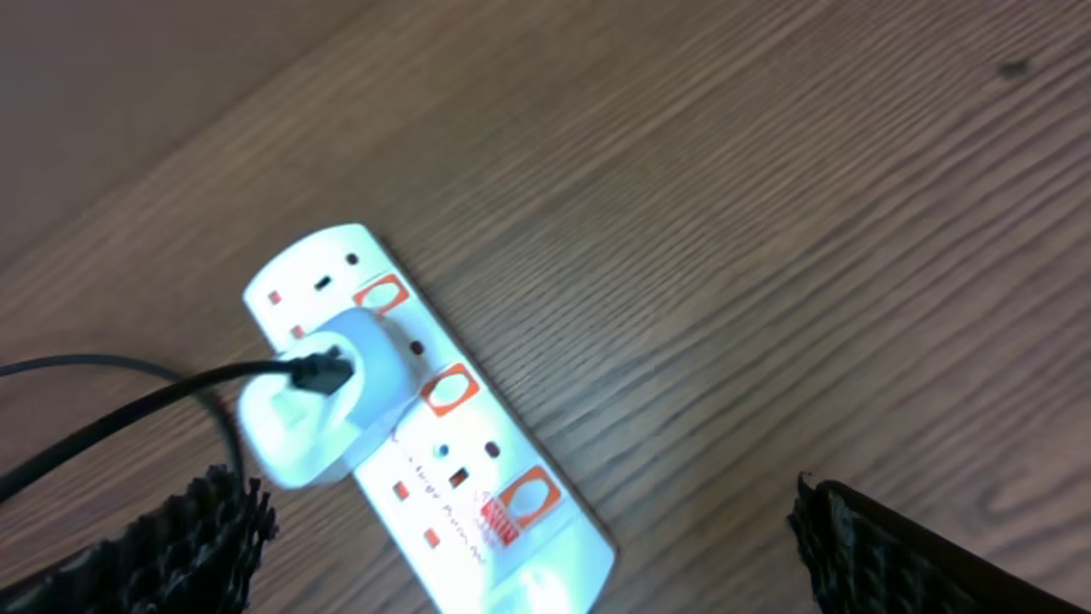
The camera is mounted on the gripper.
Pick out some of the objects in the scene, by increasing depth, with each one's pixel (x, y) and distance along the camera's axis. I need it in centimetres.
1. white plug adapter: [299, 437], 20.3 cm
2. white power strip: [486, 522], 21.3 cm

